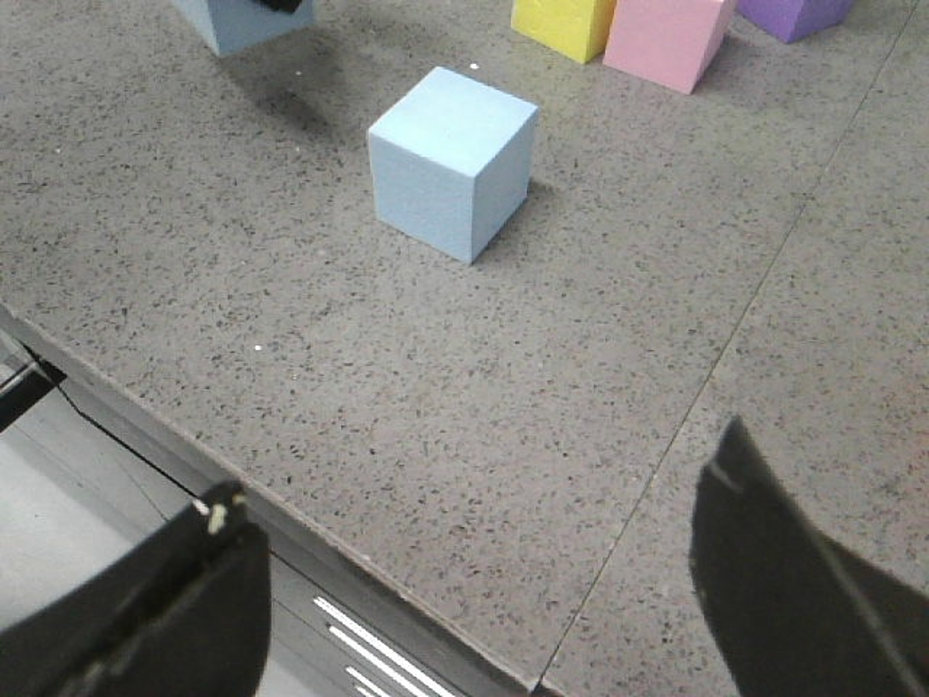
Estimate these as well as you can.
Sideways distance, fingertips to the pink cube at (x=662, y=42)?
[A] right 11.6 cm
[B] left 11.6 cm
[A]
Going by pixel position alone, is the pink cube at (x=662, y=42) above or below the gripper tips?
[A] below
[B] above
[B]
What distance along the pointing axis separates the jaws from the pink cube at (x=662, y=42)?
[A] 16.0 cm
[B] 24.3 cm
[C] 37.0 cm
[C]
